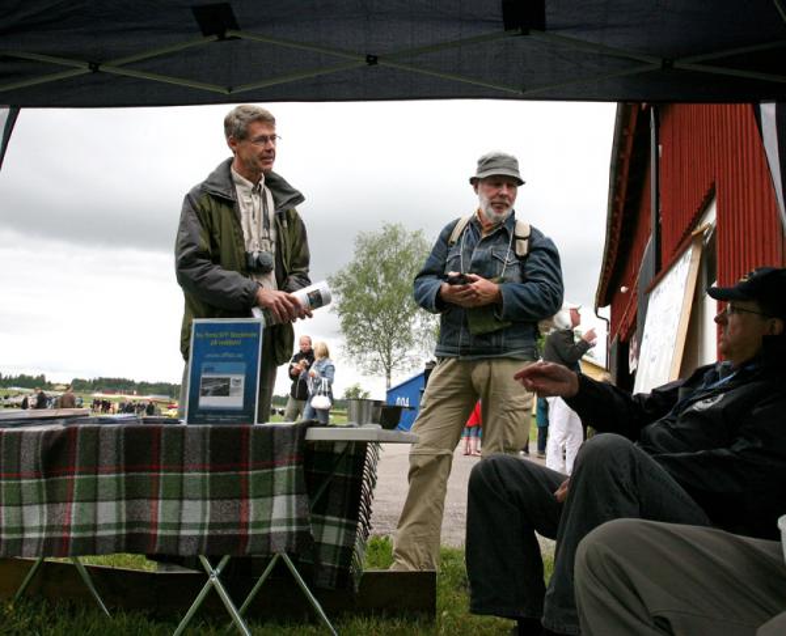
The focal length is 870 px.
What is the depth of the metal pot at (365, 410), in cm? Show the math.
Endpoints: (346, 411), (381, 411)
Actual span ≈ 11.9 cm
Span in pixels = 381 - 346 = 35 px
Distance from the camera = focal length · actual span / span in pixels = 870 · 11.9 / 35 = 295.8 cm
